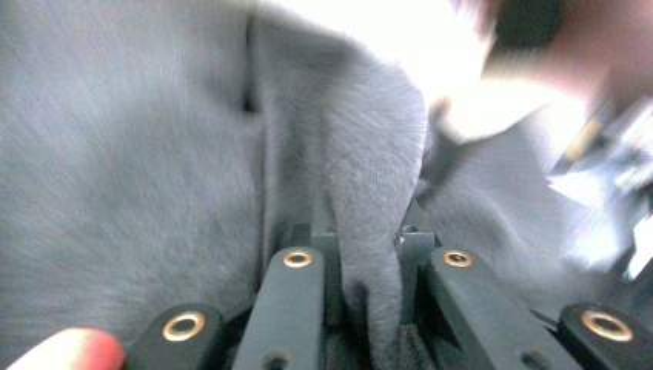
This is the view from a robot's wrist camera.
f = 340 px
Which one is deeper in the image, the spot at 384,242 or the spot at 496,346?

the spot at 384,242

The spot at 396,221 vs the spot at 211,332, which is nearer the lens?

the spot at 211,332

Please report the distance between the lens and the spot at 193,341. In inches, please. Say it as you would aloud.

two inches

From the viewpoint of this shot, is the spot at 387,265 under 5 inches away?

yes

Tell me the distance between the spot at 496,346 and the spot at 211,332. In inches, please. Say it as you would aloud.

two inches

